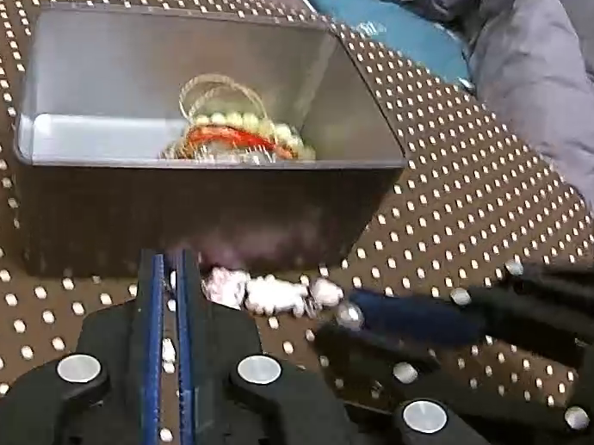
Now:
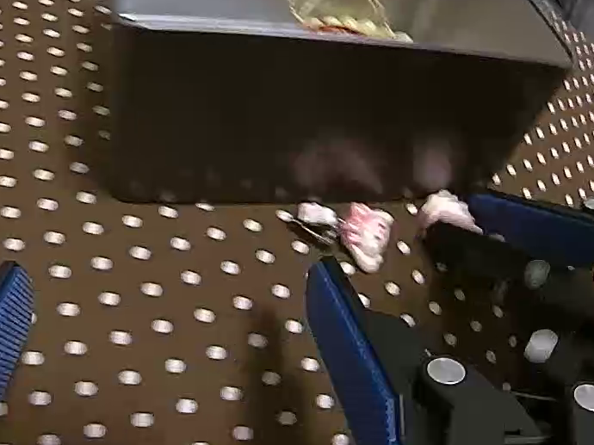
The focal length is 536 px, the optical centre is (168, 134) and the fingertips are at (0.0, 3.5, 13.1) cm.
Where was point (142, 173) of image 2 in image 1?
[48, 257]
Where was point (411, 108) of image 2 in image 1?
[274, 209]
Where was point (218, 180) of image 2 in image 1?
[107, 262]
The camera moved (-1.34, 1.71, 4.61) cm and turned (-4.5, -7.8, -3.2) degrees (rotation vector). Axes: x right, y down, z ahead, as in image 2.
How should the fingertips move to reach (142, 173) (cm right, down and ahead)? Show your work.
Same point in image 1: (48, 257)
Lens distortion: too large to triangulate
Estimated depth ≈ 15.2 cm
Right of the camera = (x - centre x) * depth / focal length = (142 - 168) * 15.2 / 536 = -0.7 cm
Down from the camera = (y - centre y) * depth / focal length = (173 - 134) * 15.2 / 536 = 1.1 cm
From the fingertips = (right, down, depth) - fingertips = (-0.7, 1.1, 15.2) - (0.0, 3.5, 13.1) = (-0.7, -2.4, 2.1) cm
Between the fingers? no
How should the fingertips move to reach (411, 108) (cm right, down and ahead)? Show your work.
Same point in image 1: (274, 209)
Lens distortion: too large to triangulate
Estimated depth ≈ 13.2 cm
Right of the camera ≈ 6.5 cm
Down from the camera ≈ -0.7 cm
From the fingertips = (right, down, depth) - fingertips = (6.5, -0.7, 13.2) - (0.0, 3.5, 13.1) = (6.5, -4.2, 0.1) cm
Between the fingers? no
